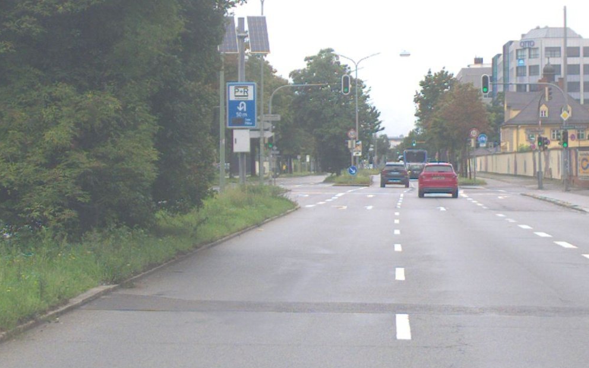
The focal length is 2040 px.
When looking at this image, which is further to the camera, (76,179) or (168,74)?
(168,74)

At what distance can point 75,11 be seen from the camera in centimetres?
2556

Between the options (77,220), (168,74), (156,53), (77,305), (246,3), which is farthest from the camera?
(246,3)

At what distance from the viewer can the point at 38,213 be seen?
2522 centimetres

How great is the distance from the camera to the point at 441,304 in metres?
22.1

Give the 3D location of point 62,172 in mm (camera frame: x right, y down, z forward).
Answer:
(-2852, -138, 24937)

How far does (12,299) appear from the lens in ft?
56.2

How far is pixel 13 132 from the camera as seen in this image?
25.5 metres

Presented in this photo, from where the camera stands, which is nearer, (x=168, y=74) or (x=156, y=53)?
(x=156, y=53)

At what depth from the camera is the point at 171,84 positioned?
106 feet

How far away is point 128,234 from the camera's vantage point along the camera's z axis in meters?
28.9

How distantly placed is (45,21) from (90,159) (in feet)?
13.7

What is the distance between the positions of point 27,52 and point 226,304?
5.36 meters

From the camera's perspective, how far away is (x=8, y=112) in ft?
84.1

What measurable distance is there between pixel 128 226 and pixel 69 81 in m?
2.62

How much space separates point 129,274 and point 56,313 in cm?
516

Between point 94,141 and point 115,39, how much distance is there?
1.70 metres

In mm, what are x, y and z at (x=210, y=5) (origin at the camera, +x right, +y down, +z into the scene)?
(-1296, -2735, 31435)

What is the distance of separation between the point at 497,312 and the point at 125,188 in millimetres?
8323

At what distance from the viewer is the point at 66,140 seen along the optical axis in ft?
82.7

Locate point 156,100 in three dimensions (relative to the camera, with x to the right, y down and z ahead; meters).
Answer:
(-1.82, -1.09, 26.70)

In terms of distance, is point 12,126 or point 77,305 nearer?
point 77,305

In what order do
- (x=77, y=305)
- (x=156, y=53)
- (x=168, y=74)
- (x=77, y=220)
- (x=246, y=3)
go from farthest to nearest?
1. (x=246, y=3)
2. (x=168, y=74)
3. (x=156, y=53)
4. (x=77, y=220)
5. (x=77, y=305)
